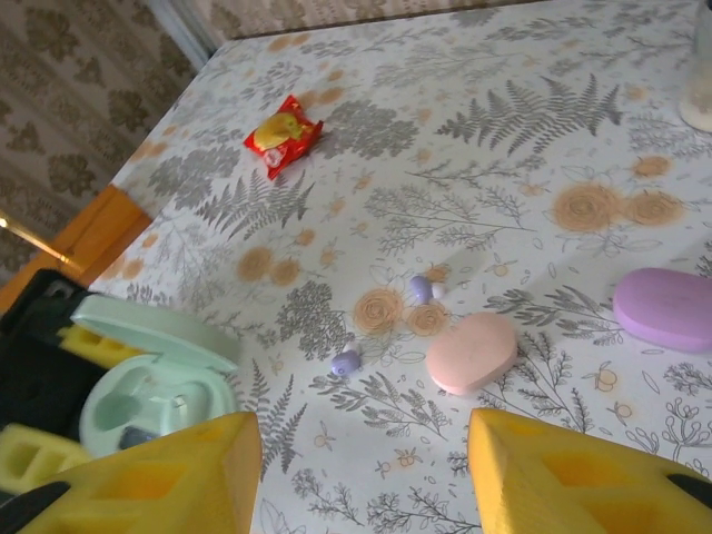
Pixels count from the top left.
(1) Which way to the lilac case located at column 661, row 305 from the tool tip, left or right?
Solution: right
(2) Give me the depth of the pink case located at column 473, row 353. Report lengths in centimeters. Digits only.
Solution: 26.8
(3) How much farther forward along the approach axis is the lilac case located at column 661, row 305 than the fingertips? Report lengths in centimeters. Digits only.
Solution: 13.9
(4) How far should the hand move laterally to line up with the pink case located at column 473, row 353? Report lengths in centimeters. Digits only. Positive means right.
Solution: +7.1
